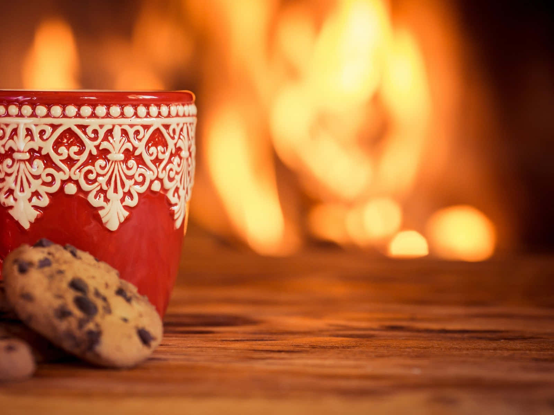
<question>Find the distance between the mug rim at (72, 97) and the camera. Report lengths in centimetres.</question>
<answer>Approximately 33.8 cm</answer>
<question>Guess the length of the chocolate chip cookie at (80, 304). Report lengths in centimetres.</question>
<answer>Approximately 5.8 cm</answer>
